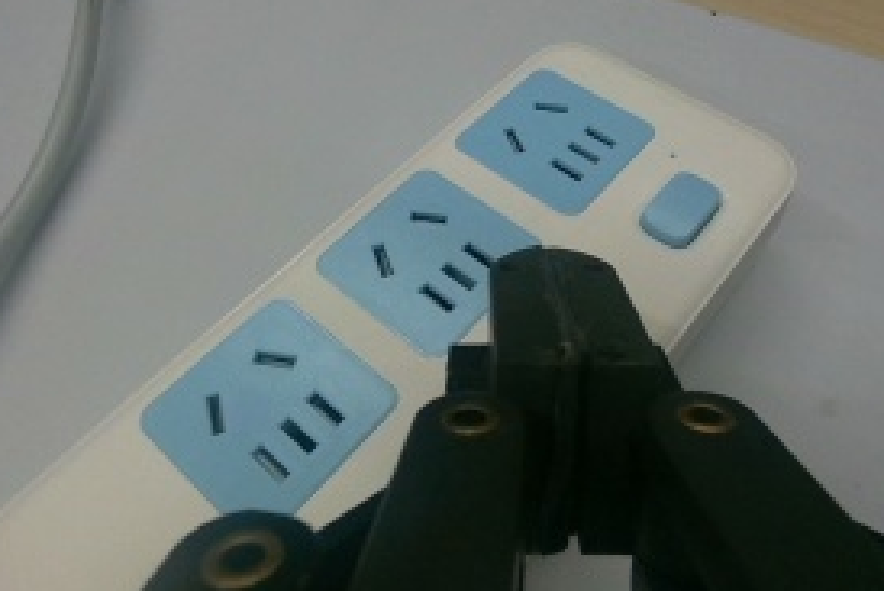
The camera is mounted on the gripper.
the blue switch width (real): 0.5 inches
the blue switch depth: 5.7 inches
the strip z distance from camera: 5.3 inches
